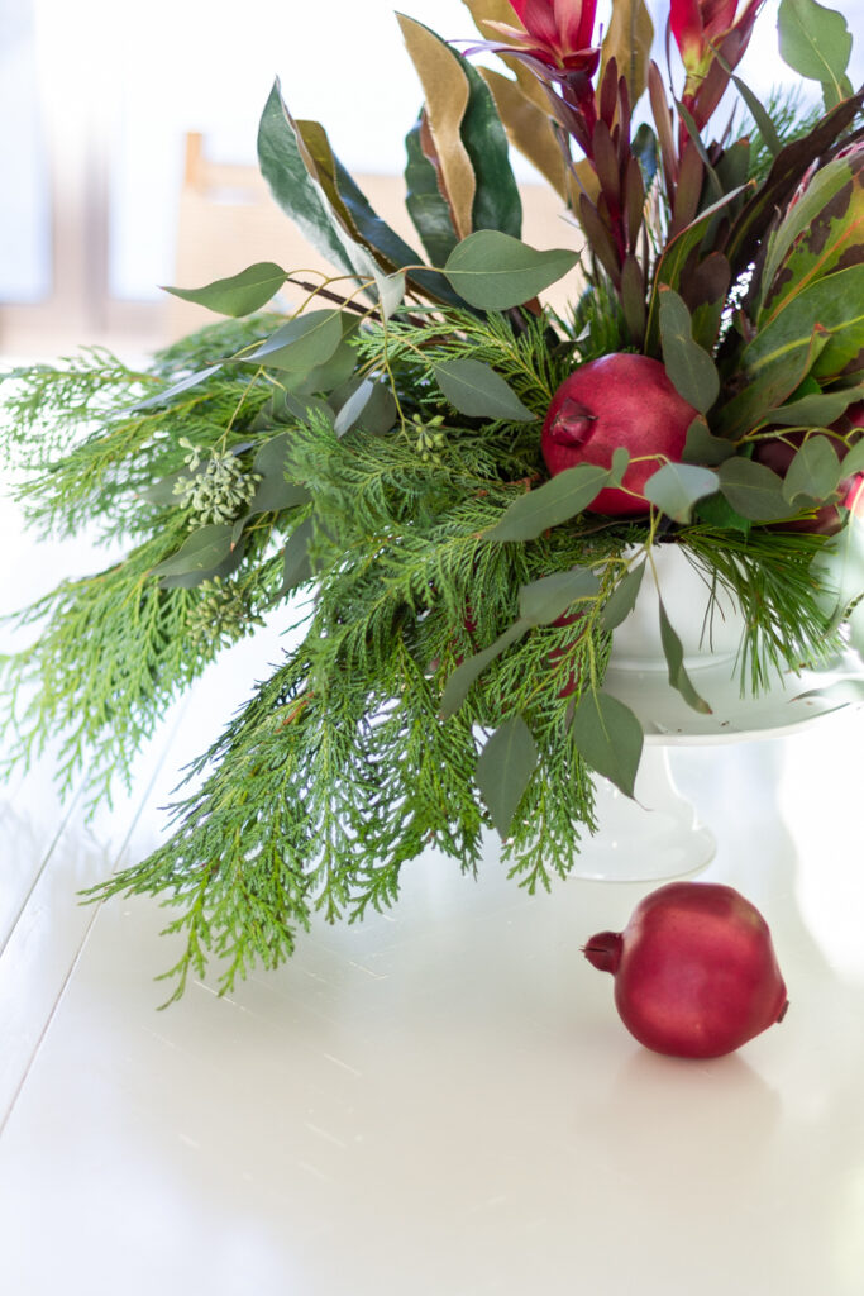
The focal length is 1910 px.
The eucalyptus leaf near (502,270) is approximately 39 mm in width.
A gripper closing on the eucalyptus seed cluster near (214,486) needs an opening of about 46 mm.
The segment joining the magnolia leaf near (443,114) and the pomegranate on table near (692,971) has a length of 501 mm.
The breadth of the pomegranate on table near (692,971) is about 90 mm.
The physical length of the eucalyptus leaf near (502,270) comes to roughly 67 mm.
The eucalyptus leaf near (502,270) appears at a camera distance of 973 mm.
